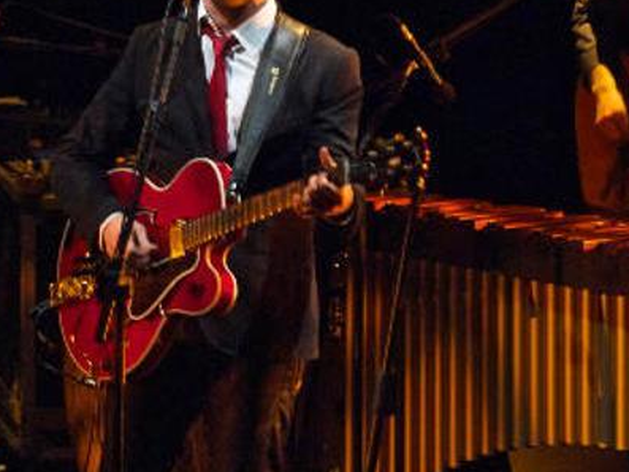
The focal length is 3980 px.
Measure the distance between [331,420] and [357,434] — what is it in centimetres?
17

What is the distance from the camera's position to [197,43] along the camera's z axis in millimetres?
8867

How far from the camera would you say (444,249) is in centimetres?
1030

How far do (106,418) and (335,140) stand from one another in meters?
0.84

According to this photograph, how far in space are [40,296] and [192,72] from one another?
4610 millimetres

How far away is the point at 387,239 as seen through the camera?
10753 mm

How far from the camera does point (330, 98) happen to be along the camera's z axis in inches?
347

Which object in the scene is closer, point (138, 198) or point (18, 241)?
point (138, 198)

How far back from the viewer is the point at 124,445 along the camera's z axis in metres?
8.81

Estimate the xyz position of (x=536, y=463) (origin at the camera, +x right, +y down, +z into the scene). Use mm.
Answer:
(655, 672, 11790)

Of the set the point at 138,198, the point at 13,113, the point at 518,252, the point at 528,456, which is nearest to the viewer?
the point at 138,198

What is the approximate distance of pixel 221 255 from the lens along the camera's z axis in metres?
8.62

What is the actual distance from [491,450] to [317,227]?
790 mm

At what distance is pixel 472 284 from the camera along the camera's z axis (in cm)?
1018

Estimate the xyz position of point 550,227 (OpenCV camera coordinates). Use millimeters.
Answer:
(589, -22, 9944)

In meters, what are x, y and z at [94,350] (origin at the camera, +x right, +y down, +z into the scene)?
(-0.52, 0.27, 9.38)

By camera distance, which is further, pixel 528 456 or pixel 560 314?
pixel 528 456

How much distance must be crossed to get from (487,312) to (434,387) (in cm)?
44

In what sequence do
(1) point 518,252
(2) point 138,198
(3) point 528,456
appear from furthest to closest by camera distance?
1. (3) point 528,456
2. (1) point 518,252
3. (2) point 138,198

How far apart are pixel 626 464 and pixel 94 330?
8.90 feet

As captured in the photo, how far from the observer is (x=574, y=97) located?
13230 millimetres

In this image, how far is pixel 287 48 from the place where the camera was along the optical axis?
878 cm
